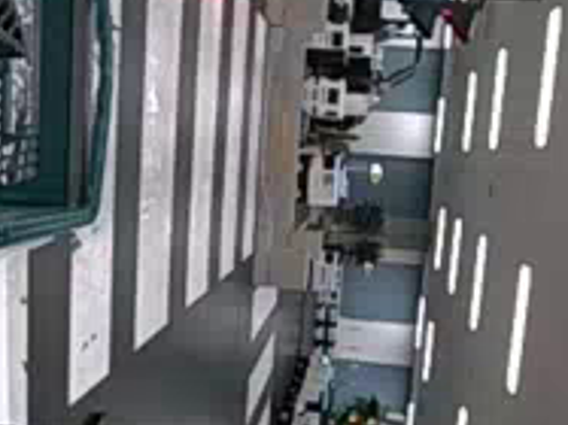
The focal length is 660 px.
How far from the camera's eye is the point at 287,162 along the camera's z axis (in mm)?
7348

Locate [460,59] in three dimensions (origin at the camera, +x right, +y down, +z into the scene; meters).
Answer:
(3.022, -2.633, 11.508)

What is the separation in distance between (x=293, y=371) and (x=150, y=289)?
29.142 feet

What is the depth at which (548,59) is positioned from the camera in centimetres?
611.5

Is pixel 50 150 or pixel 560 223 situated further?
pixel 560 223

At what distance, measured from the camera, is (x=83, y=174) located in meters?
0.421

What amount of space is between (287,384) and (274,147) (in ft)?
17.764

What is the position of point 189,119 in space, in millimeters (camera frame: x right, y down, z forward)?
(-563, -551, 3957)

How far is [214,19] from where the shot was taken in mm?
4333

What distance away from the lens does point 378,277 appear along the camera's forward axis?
1342.5 cm

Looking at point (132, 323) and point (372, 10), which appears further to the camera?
point (372, 10)

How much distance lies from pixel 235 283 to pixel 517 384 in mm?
2816

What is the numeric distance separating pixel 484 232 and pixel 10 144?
846.6 centimetres

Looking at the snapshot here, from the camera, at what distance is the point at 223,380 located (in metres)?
5.573

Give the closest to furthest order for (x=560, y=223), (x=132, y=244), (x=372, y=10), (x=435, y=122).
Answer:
(x=132, y=244) < (x=560, y=223) < (x=372, y=10) < (x=435, y=122)

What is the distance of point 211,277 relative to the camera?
4831 millimetres

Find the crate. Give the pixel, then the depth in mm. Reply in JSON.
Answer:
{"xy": [83, 65], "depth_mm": 411}

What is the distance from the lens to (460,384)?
29.175 feet
